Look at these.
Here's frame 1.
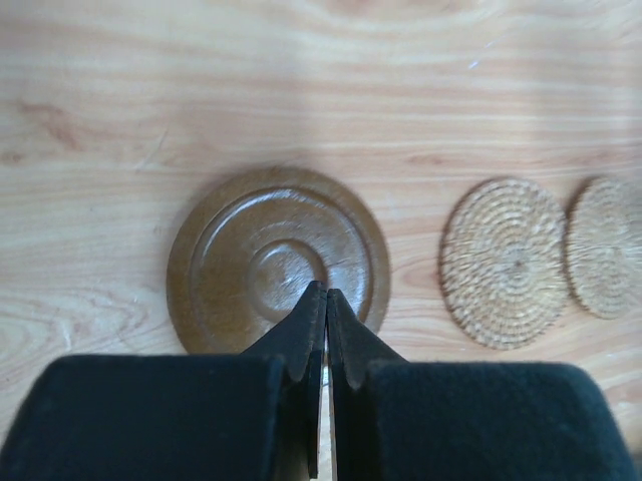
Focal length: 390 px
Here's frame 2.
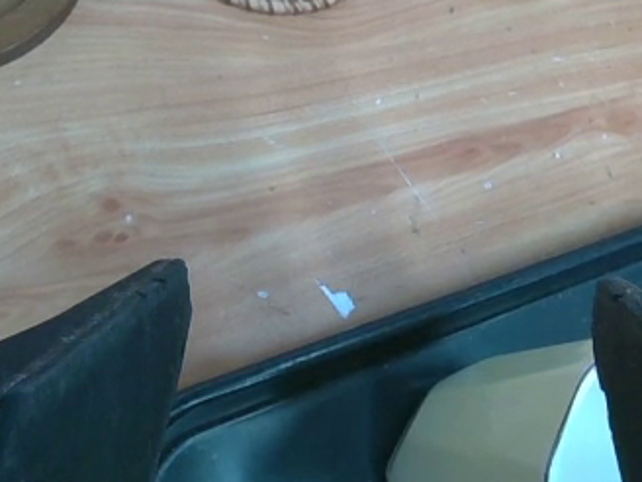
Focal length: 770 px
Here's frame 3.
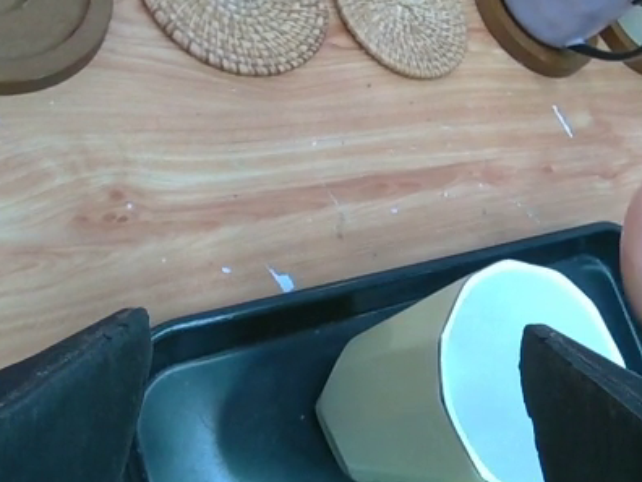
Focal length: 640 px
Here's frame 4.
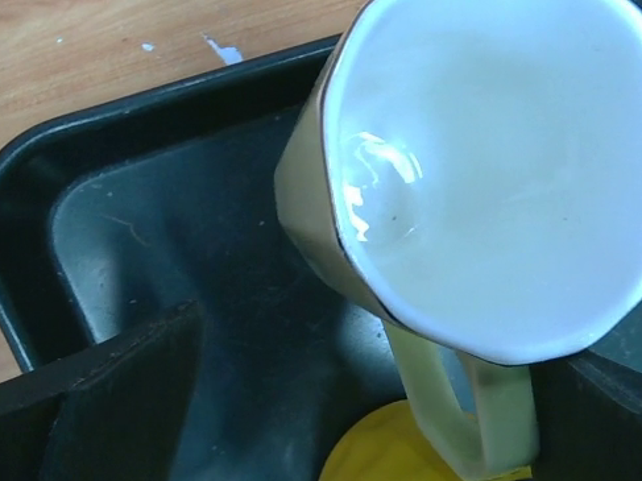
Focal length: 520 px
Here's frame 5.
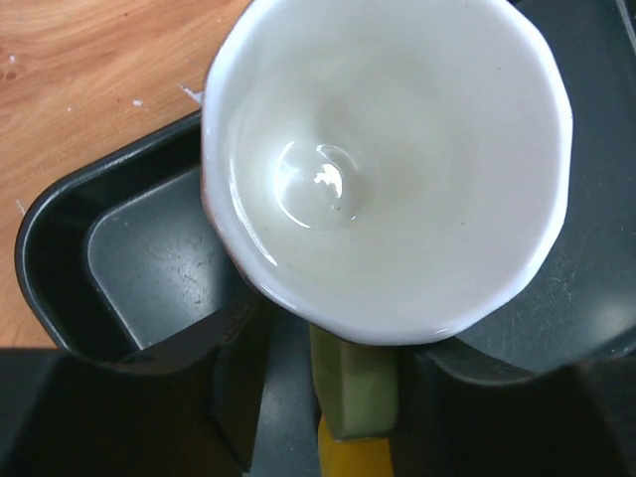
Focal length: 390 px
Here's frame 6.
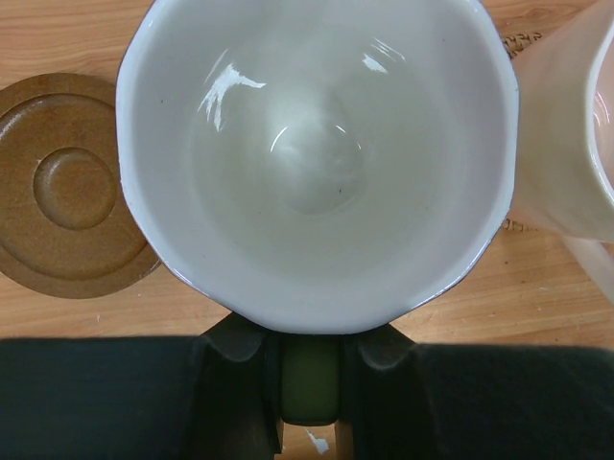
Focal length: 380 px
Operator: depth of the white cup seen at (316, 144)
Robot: 13.8 cm.
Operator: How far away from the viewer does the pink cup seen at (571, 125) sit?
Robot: 10.5 cm.
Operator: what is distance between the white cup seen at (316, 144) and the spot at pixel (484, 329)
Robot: 14.5 cm.
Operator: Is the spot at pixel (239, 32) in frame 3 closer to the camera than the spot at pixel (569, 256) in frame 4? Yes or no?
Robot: No.
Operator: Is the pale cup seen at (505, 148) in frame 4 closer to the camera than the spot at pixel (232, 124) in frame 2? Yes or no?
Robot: Yes.
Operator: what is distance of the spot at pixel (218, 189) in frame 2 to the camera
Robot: 26.9 cm.
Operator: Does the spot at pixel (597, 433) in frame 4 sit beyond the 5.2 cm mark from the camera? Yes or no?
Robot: Yes.
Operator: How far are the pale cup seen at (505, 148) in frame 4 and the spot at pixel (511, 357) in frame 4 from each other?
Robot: 5.0 cm.
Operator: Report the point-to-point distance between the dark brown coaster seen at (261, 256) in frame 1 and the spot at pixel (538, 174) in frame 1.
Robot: 19.2 cm.
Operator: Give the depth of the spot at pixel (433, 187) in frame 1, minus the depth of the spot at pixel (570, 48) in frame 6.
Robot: 11.7 cm.
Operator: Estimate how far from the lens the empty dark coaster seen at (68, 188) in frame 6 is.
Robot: 18.6 cm.
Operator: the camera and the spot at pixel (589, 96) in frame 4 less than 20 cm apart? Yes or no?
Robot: Yes.
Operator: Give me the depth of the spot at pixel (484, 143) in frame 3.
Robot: 39.4 cm.
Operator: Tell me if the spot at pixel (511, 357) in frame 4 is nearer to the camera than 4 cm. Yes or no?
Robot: No.
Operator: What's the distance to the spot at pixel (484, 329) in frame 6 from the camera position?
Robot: 20.7 cm.
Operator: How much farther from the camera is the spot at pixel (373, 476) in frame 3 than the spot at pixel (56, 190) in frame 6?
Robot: 5.6 cm.
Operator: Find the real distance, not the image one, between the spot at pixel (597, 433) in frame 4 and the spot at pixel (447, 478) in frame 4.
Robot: 5.7 cm.
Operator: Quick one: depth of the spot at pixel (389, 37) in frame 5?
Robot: 9.6 cm.
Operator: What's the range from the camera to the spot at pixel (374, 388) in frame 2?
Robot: 27.3 cm.
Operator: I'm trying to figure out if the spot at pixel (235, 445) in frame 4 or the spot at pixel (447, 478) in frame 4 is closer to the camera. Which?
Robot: The spot at pixel (447, 478) in frame 4.
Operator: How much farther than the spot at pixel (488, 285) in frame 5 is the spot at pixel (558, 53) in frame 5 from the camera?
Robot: 11.8 cm.
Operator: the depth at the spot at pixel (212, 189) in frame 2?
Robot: 26.8 cm.
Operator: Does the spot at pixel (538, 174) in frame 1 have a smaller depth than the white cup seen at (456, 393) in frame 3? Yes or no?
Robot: No.
